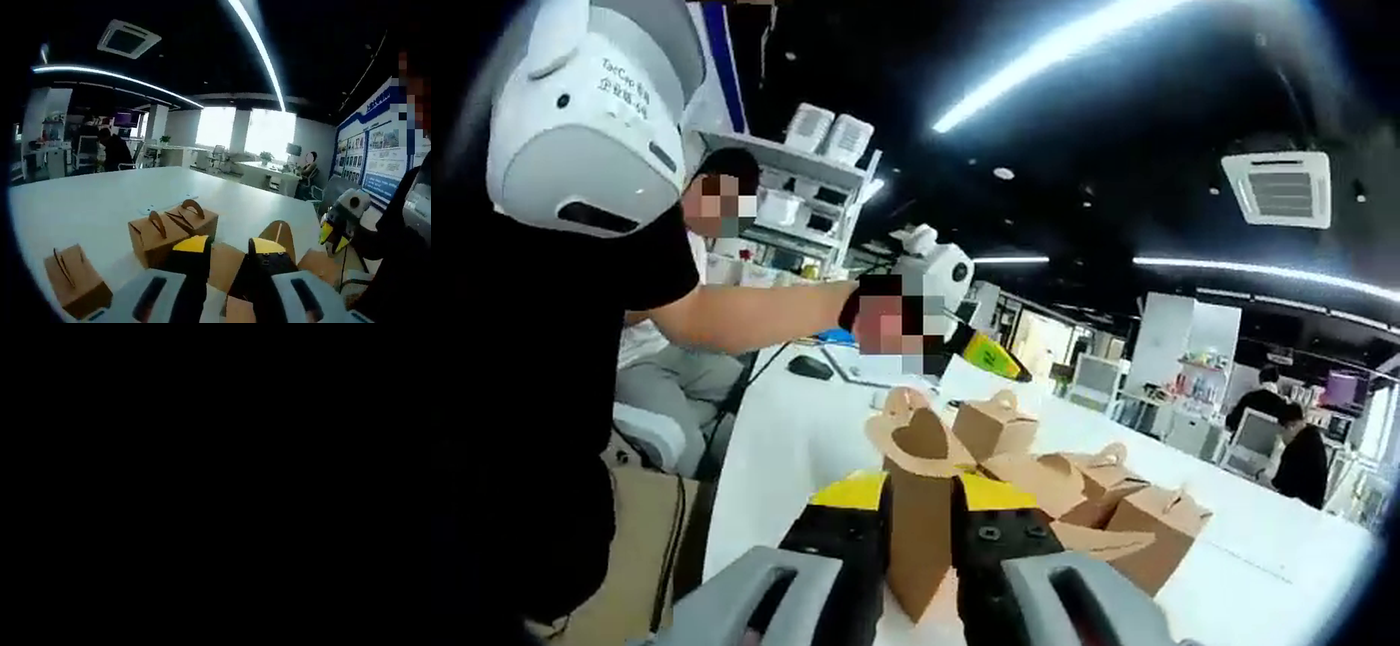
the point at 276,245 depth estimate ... 0.09 meters
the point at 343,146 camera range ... 2.69 meters
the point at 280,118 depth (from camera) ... 4.17 meters
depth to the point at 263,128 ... 4.41 meters
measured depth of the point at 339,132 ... 3.19 meters
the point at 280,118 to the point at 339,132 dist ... 2.01 meters
